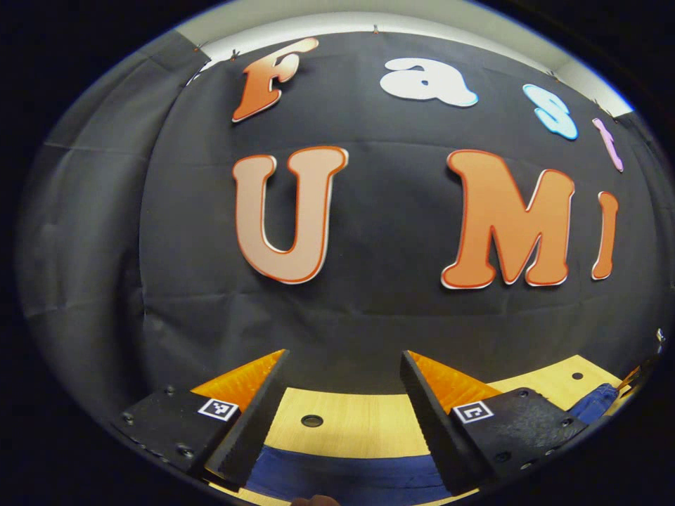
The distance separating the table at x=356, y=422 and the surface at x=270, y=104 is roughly 88.0 centimetres.
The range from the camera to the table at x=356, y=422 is 41.4 centimetres.
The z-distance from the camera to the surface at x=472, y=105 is 31.4 centimetres.
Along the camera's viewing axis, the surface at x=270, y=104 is 38.1 centimetres out.
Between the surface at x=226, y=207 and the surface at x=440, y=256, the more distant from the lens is the surface at x=226, y=207.
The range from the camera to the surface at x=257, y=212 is 43.3 centimetres.
